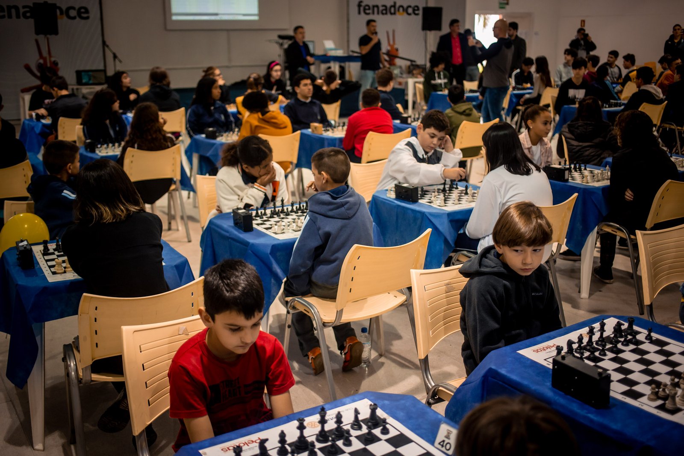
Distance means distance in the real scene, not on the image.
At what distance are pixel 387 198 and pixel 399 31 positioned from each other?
11.9 metres

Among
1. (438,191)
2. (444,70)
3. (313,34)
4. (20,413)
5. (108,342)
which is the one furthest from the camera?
(313,34)

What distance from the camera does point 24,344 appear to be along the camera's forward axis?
261 centimetres

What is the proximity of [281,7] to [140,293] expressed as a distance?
12.2 meters

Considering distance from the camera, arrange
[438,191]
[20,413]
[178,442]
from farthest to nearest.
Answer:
1. [438,191]
2. [20,413]
3. [178,442]

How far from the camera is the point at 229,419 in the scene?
71.7 inches

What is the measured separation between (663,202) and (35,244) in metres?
3.58

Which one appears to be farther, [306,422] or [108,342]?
[108,342]

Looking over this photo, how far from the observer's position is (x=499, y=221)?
7.36ft

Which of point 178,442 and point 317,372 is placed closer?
point 178,442

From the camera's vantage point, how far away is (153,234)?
2598 millimetres

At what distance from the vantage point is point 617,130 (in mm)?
4434

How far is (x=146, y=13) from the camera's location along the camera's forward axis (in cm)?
1231

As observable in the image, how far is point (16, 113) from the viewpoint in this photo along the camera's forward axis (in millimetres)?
12031

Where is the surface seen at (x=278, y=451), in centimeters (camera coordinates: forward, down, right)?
(142, 51, -14)

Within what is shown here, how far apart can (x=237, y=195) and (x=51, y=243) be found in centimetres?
110

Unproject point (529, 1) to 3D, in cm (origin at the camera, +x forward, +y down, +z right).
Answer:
(1582, -582, 480)

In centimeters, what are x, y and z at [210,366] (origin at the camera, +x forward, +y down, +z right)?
(174, 39, -37)

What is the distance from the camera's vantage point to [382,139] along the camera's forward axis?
559cm

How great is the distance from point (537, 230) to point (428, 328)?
54cm

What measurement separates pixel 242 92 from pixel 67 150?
1016 cm

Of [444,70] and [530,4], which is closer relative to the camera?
[444,70]

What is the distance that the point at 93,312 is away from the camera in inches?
88.2
